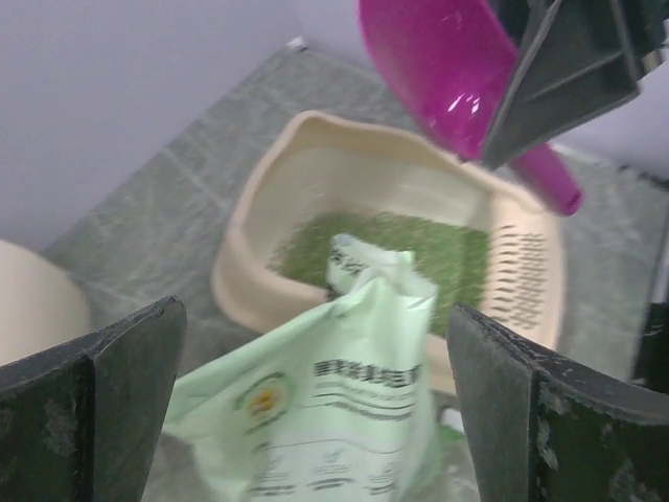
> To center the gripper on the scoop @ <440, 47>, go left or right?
right
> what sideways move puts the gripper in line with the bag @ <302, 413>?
left: 1.6cm
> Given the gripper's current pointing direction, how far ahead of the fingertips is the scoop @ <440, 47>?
11.5cm
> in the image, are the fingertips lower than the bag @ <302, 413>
no
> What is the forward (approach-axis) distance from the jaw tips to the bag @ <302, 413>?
3.4cm
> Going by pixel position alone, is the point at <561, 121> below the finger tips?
no
